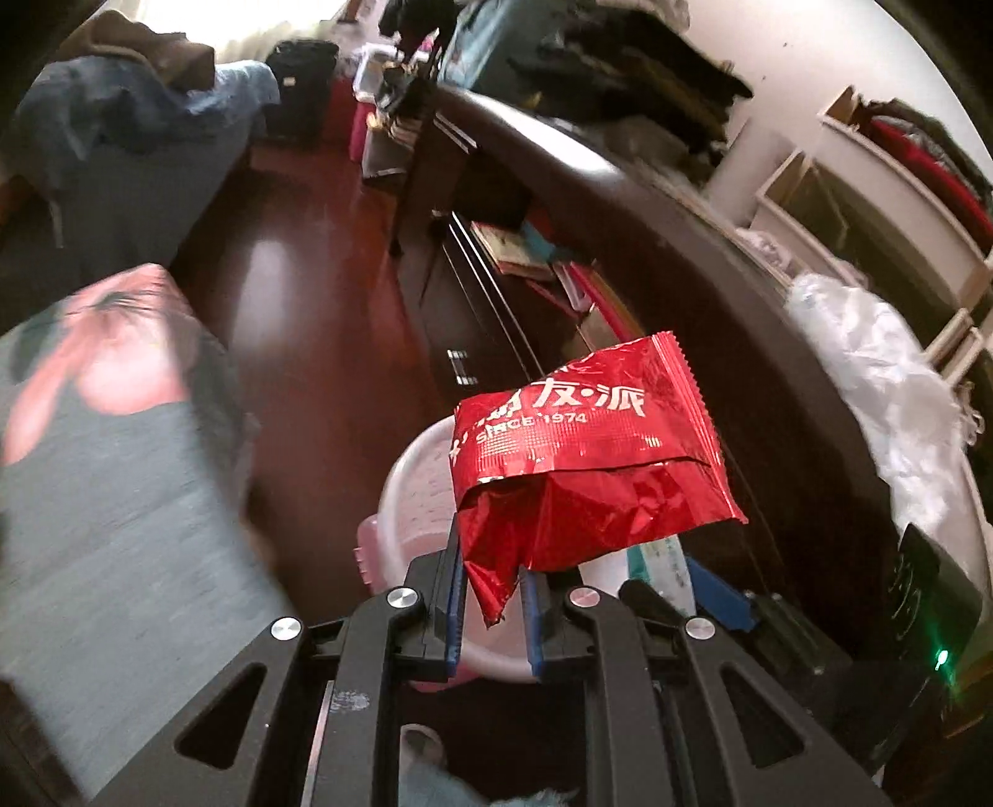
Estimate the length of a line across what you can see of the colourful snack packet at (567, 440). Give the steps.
Physical span ≈ 4.9 cm
Opposite edges: (544, 379), (610, 552)
Span in the image = √((610 - 544)² + (552 - 379)²) = 185 px
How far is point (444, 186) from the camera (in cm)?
73.2
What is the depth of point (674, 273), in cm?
28.0
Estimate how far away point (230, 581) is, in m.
0.112
